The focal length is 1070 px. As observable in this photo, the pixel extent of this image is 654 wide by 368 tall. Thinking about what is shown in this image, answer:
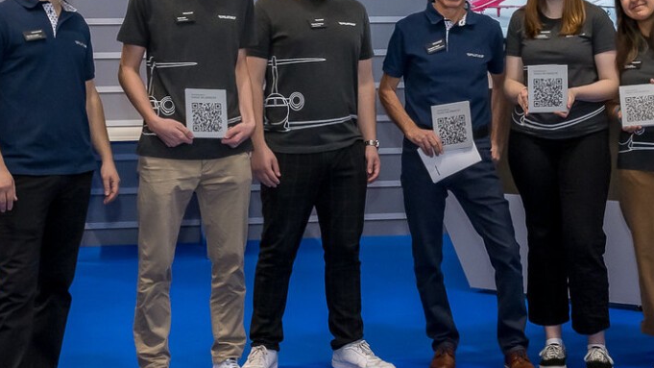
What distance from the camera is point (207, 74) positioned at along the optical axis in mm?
3194

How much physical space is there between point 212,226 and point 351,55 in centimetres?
70

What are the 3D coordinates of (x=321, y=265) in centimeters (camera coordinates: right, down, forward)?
(-3, 43, 573)

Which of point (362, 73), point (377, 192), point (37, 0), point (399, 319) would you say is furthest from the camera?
point (377, 192)

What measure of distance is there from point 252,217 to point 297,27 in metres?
3.38

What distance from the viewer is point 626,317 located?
4.35 metres

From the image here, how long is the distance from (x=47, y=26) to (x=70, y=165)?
1.26 feet

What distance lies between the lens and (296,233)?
3528mm

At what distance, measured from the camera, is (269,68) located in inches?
136

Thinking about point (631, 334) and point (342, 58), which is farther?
point (631, 334)

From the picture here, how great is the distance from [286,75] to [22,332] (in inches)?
42.9

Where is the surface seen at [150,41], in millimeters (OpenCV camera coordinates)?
(-516, -418, 3202)

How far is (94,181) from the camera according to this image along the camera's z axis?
6415 millimetres

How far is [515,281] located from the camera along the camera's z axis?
11.6 ft

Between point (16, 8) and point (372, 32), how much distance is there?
12.4ft

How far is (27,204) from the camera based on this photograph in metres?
2.98

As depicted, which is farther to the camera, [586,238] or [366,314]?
[366,314]

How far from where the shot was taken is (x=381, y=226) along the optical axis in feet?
21.9

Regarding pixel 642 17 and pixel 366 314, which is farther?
pixel 366 314

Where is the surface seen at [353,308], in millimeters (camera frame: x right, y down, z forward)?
(93, 425, 3673)

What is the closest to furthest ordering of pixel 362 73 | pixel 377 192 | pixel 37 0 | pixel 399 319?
pixel 37 0
pixel 362 73
pixel 399 319
pixel 377 192

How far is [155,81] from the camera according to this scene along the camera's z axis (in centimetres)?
324

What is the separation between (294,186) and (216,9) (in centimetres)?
62
